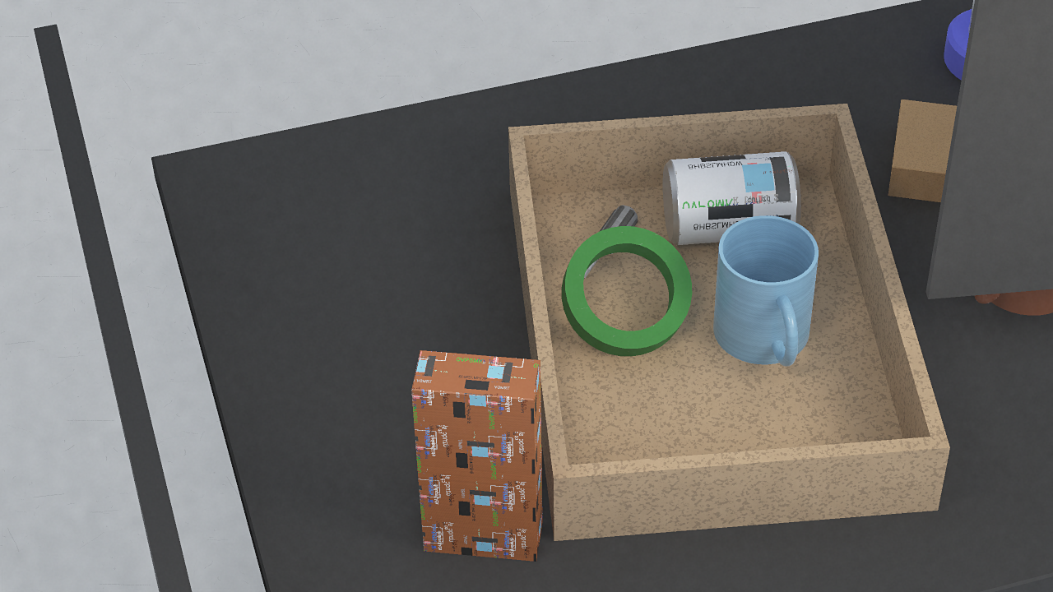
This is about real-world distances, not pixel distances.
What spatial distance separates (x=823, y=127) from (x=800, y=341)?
0.738 ft

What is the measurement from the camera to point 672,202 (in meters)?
1.85

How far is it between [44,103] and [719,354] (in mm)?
1921

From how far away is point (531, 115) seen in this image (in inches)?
79.71

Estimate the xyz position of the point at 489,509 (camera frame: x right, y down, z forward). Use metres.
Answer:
(-0.027, 0.159, 1.621)

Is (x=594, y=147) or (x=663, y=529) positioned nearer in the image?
(x=663, y=529)

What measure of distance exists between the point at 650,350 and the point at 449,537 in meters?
0.26

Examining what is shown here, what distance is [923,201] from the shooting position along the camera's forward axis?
1936 mm

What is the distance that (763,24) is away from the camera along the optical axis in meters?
3.56

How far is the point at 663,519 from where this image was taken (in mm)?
1667

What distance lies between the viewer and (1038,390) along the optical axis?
69.90 inches

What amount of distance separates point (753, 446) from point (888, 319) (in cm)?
15.3

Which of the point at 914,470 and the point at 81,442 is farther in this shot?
the point at 81,442

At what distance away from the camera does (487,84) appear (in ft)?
11.38

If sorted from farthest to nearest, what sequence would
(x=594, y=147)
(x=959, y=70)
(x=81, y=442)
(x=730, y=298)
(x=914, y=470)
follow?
(x=81, y=442) > (x=959, y=70) > (x=594, y=147) > (x=730, y=298) > (x=914, y=470)

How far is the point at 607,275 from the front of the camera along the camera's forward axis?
6.141ft

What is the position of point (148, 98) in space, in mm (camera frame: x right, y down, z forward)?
(-601, -315, 3455)
